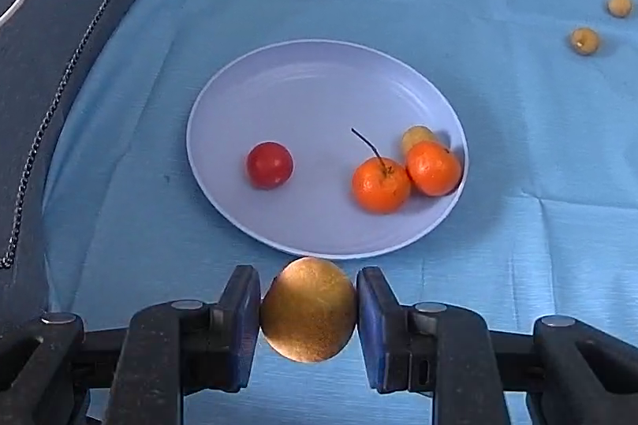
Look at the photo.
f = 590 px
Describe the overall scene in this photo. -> A pale lavender-blue plate rests on a blue cloth, holding a round red item, two orange fruits and a yellowish round item. A dark gripper in the foreground grasps a golden-brown round object. Two more small yellowish round items lie on the cloth at the upper right.
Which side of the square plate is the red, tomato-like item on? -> The plate is actually round, and the red item sits on its left side.
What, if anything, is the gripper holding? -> The gripper is holding a round, golden-brown object that looks like a fruit or small potato.
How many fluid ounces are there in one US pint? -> One US pint contains 16 US fluid ounces.
